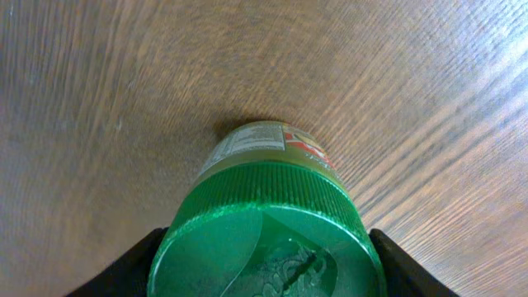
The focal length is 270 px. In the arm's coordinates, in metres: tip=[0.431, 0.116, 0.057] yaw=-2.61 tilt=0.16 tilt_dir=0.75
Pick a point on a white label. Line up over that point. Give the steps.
White label: at (261, 136)
Where the gripper would land: (279, 159)
Error right in the picture ≈ -0.005 m
Error up in the picture ≈ 0.029 m
Picture right, in the arm's axes = (cos(yaw), sin(yaw)) = (cos(-2.61), sin(-2.61)) = (-0.862, -0.507)
Picture up, in the arm's axes = (-sin(yaw), cos(yaw)) = (0.507, -0.862)
Move = error right × picture right + error up × picture up = -0.005 × (-0.862, -0.507) + 0.029 × (0.507, -0.862) = (0.019, -0.022) m
New position = tip + move = (0.431, 0.116) + (0.019, -0.022) = (0.450, 0.094) m
Length of the move = √(0.019² + (-0.022)²) = 0.029 m
Lined up before the move (within 0.02 m)? 0.029 ≥ 0.02, so no
